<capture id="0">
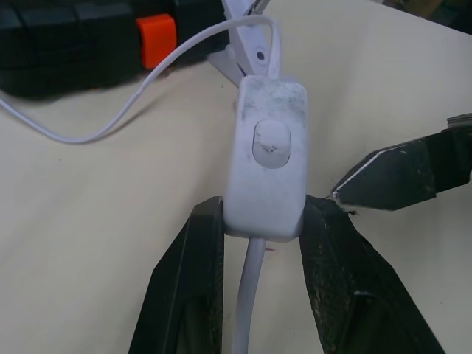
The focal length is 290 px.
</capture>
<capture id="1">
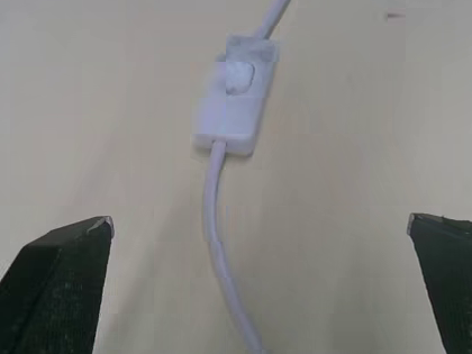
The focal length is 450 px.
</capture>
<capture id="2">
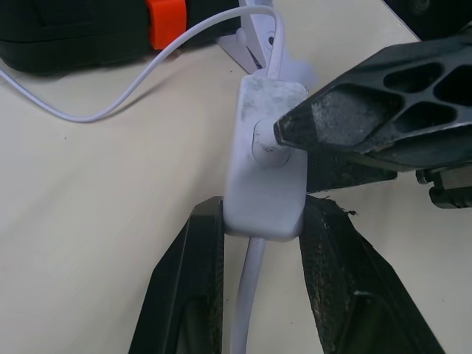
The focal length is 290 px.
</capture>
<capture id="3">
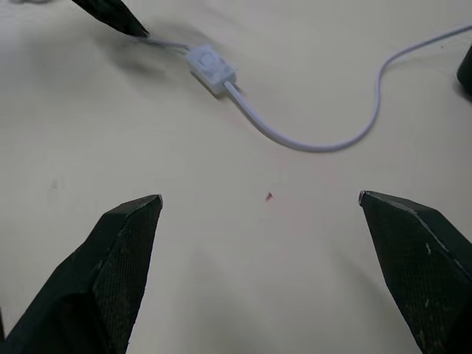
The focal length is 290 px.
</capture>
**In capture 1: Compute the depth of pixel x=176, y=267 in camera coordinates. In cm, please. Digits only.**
16.7

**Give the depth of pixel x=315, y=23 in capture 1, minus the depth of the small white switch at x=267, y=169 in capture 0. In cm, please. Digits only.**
14.1

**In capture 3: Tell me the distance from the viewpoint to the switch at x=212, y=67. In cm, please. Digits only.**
24.7

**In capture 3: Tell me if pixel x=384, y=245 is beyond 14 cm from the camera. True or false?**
False

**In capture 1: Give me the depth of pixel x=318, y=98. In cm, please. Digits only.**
20.3

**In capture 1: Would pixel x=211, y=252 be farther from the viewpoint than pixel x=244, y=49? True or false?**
False

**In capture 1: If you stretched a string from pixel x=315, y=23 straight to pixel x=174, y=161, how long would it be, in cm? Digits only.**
10.4

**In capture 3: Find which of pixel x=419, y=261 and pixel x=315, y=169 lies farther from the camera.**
pixel x=315, y=169

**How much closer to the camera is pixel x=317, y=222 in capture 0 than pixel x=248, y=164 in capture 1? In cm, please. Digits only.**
11.3

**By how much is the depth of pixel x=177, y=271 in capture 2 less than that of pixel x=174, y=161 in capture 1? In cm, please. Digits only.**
12.9

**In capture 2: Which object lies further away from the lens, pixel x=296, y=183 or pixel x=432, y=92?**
pixel x=296, y=183

